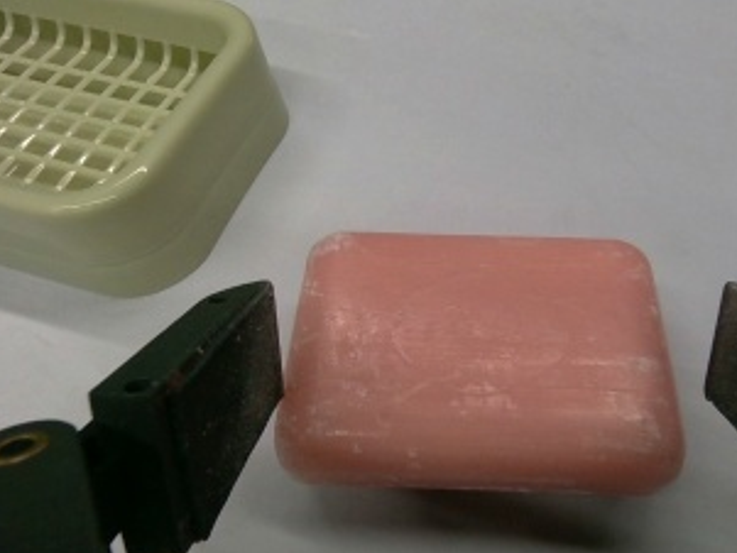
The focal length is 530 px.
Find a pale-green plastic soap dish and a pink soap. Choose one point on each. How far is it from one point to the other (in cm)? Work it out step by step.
Pale-green plastic soap dish: pixel (108, 116), depth ≈ 15.9 cm
Pink soap: pixel (481, 380), depth ≈ 9.4 cm
Gap in the image plane ≈ 12.8 cm
Depth gap = 15.9 − 9.4 = 6.5 cm
Straight-line distance = √(gap in the image plane² + depth gap²) = √(12.8² + 6.5²) = 14.4 cm
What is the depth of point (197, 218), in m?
0.141
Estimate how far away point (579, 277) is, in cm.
9.4
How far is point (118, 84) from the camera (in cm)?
16.1
